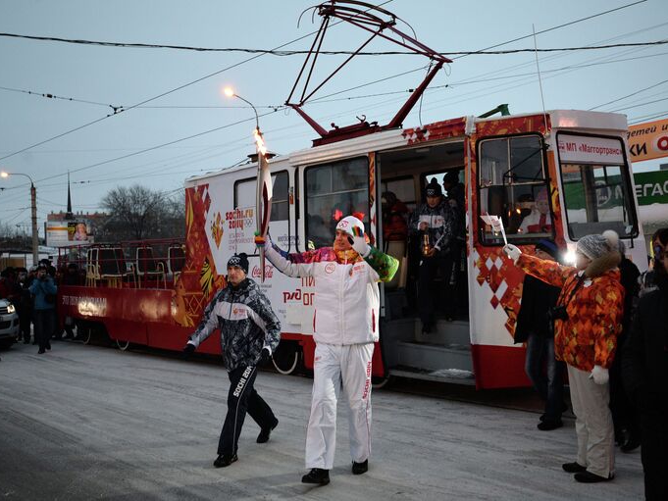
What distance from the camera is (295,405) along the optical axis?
8023 millimetres

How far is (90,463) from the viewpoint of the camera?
227 inches

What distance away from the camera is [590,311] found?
16.4 ft

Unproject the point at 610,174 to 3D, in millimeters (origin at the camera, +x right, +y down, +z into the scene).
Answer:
(3153, -873, 7657)

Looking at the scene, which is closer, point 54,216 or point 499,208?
point 499,208

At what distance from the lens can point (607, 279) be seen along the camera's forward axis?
16.4ft

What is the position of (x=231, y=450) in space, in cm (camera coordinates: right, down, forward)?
(-88, 171, 566)

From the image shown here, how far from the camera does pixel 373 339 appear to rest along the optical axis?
549 centimetres

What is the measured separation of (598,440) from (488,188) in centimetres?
324

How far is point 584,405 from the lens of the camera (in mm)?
5088

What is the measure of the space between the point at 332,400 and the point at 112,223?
6850cm

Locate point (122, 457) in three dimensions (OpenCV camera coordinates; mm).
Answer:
(-1900, 1856, 5919)

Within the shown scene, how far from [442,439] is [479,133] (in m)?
3.39

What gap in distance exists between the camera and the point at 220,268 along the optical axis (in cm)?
1087

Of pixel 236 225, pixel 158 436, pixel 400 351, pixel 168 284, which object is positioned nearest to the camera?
pixel 158 436

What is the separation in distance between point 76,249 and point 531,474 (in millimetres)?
14329

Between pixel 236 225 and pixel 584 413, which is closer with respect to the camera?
pixel 584 413

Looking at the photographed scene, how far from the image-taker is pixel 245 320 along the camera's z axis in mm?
5991

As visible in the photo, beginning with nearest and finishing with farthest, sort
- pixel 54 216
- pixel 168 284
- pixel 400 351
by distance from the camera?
1. pixel 400 351
2. pixel 168 284
3. pixel 54 216

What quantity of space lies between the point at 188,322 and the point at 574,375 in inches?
307

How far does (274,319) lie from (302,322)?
327 cm

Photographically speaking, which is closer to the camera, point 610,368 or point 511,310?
point 610,368

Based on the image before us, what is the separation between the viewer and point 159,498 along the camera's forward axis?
485 cm
